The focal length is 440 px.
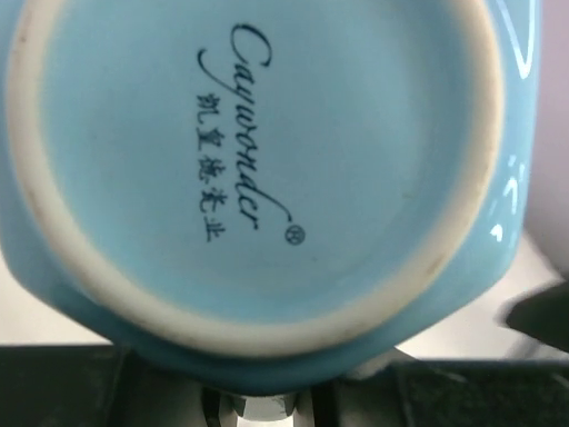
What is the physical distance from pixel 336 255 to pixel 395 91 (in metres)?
0.025

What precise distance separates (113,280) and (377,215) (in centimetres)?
3.8

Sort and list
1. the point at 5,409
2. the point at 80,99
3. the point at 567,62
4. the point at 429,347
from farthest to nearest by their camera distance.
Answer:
the point at 567,62 → the point at 429,347 → the point at 80,99 → the point at 5,409

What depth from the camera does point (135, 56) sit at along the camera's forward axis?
6.1cm

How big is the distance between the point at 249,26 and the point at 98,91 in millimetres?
23

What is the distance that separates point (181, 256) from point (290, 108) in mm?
26

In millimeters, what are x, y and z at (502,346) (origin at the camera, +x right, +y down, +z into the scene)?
(277, 169, 561)

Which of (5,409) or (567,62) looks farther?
(567,62)

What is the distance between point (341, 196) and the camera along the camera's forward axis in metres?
0.063

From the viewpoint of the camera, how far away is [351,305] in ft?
0.199

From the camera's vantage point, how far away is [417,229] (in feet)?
0.207

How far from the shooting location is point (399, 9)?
62 millimetres

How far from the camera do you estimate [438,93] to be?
63 millimetres

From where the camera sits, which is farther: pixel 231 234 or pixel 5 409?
pixel 231 234

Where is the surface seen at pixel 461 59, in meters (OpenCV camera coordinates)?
(0.025, -0.022, 0.062)

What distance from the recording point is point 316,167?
2.47 inches

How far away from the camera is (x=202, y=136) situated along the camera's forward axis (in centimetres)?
6.1

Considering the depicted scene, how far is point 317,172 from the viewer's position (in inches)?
2.47

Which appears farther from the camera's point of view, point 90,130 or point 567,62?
point 567,62

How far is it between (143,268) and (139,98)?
2.4 centimetres

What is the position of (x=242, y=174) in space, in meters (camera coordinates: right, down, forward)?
(-0.006, -0.006, 0.062)

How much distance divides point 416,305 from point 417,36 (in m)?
0.038

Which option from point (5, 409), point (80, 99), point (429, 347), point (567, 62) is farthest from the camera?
point (567, 62)
